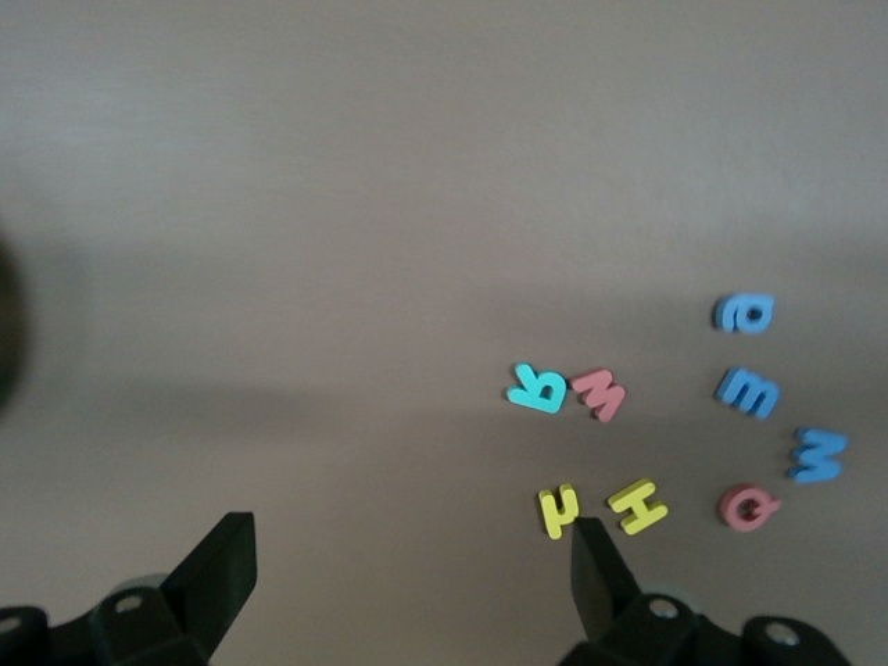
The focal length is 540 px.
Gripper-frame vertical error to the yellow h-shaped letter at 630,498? down: 6.2 cm
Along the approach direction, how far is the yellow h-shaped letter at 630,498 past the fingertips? 19.2 cm
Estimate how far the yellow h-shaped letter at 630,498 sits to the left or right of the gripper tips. right: 13.3 cm
